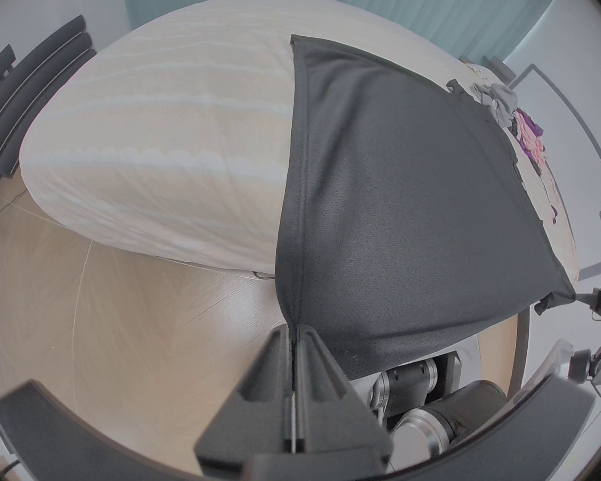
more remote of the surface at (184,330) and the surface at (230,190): surface at (184,330)
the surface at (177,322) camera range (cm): 45.3
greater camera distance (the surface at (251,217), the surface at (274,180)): surface at (251,217)
